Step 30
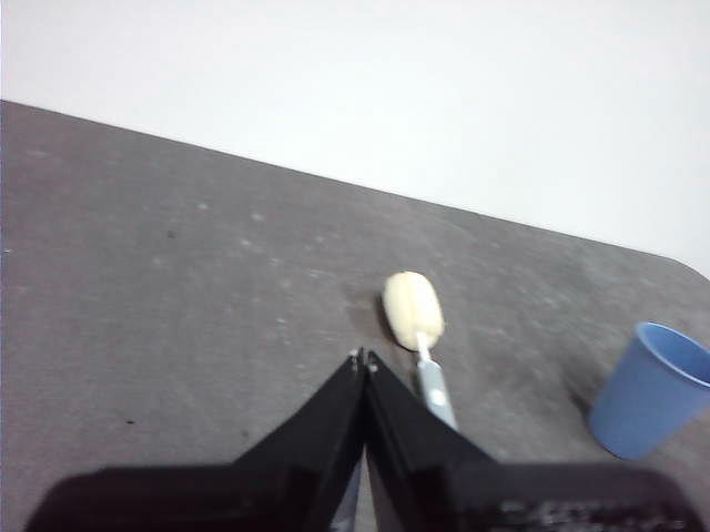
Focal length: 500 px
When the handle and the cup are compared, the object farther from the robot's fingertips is the cup.
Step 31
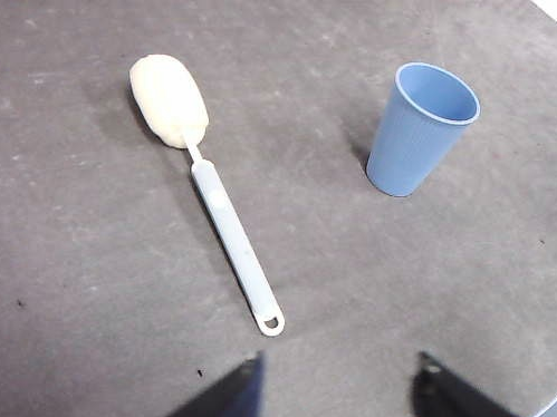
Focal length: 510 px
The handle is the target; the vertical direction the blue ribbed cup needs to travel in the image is down.
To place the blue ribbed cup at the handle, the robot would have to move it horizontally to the left in the image.
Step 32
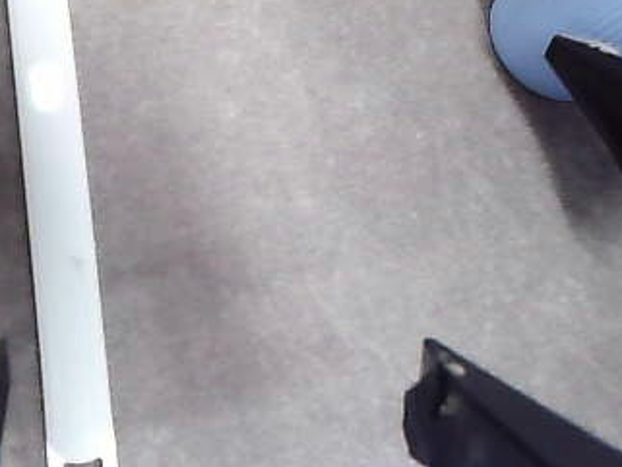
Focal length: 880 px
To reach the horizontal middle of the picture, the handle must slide right.
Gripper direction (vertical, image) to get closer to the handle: down.
